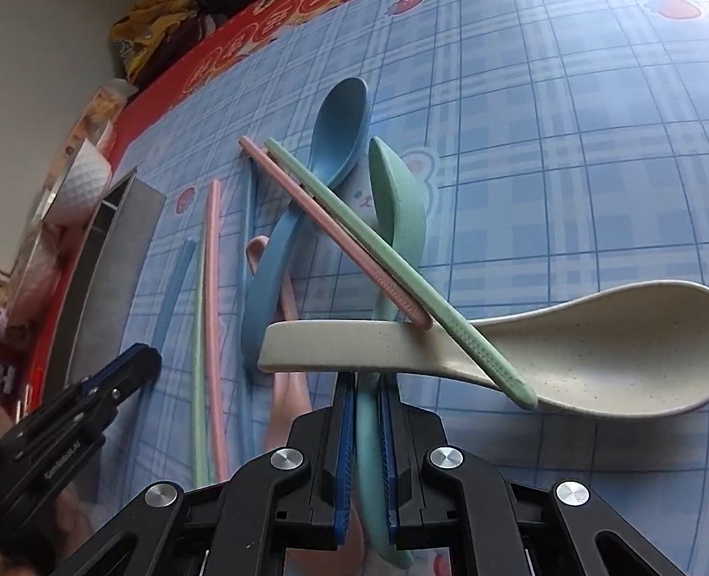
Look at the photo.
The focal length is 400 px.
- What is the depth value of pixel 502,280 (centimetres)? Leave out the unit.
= 12.5
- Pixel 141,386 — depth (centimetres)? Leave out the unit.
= 23.6
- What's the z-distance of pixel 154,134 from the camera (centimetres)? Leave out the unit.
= 45.4
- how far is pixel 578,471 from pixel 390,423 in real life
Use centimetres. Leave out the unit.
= 5.6
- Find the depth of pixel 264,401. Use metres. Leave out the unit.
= 0.166
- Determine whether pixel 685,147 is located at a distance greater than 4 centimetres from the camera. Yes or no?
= Yes
